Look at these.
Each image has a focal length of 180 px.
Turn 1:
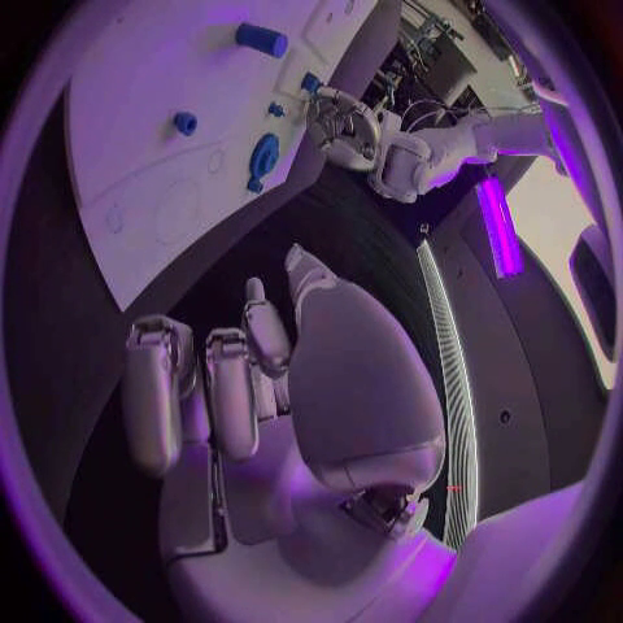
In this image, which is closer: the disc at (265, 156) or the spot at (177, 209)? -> The spot at (177, 209)
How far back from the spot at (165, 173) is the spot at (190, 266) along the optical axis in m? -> 0.13 meters
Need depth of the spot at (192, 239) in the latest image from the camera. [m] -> 0.20 meters
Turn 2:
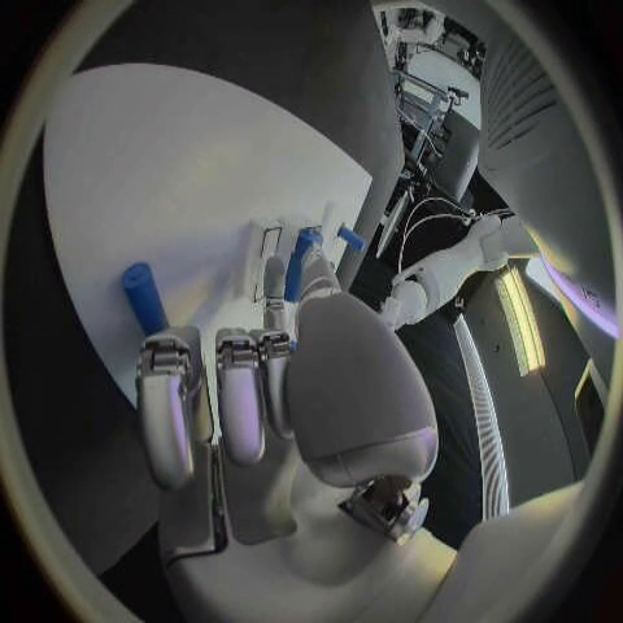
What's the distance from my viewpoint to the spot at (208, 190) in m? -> 0.08 meters
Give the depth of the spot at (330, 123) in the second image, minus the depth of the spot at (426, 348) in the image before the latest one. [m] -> -1.35 meters
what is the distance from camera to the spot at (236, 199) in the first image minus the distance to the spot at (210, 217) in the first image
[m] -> 0.04 meters
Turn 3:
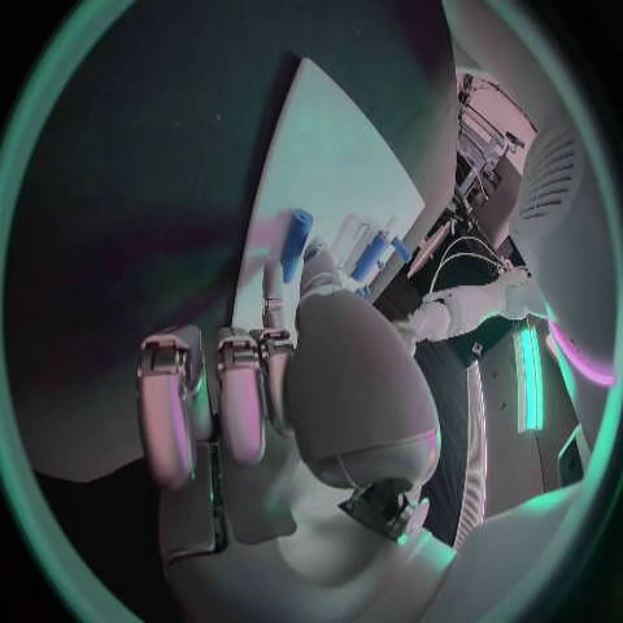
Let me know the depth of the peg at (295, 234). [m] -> 0.11 meters
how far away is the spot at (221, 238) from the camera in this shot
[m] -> 0.10 meters
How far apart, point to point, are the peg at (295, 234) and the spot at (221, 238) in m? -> 0.05 meters
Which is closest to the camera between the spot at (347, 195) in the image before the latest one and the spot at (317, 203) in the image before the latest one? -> The spot at (317, 203) in the image before the latest one
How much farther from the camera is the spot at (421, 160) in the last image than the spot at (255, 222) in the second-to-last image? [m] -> 0.06 meters
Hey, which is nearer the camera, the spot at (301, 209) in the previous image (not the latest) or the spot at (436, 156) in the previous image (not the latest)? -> The spot at (301, 209) in the previous image (not the latest)
